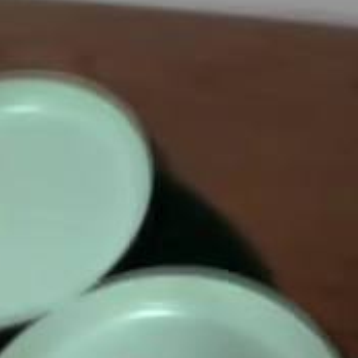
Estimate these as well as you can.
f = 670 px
Can you see whether the surface at (218, 326) or the surface at (97, 64) is farther from the camera?
The surface at (97, 64).
How far back from the lens is the surface at (252, 19)?
607 millimeters.
Please report the distance between the lens and the surface at (274, 7).
604 millimeters.
distance camera the surface at (182, 112)
514 millimeters.
How far is the surface at (109, 293) from where the picture was taken?
362 millimeters.
